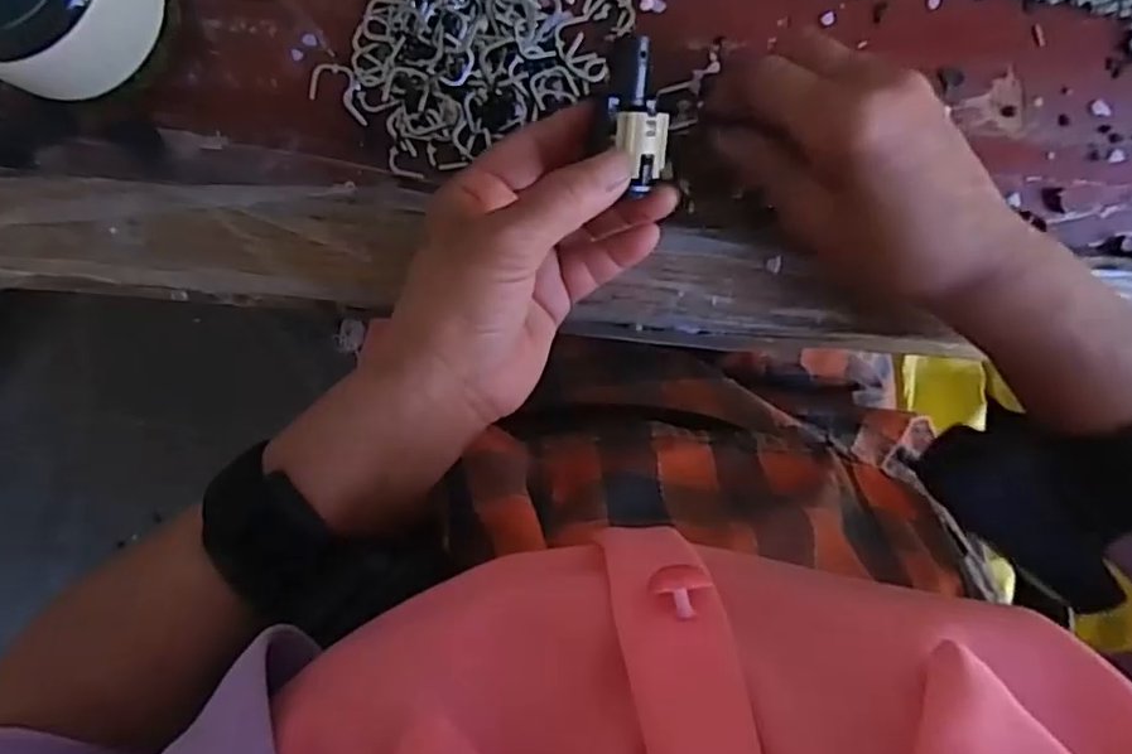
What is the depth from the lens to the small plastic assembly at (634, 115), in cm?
24.1
